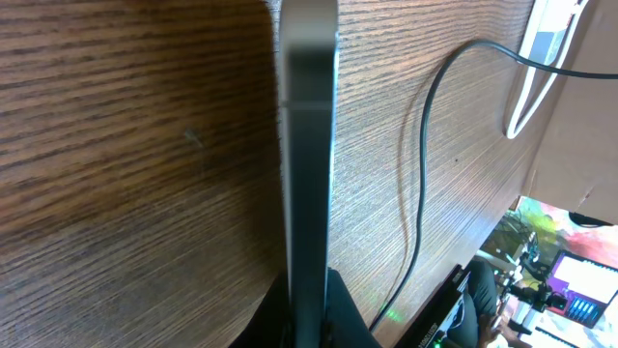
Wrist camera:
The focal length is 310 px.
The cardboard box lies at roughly 659 millimeters from the camera.
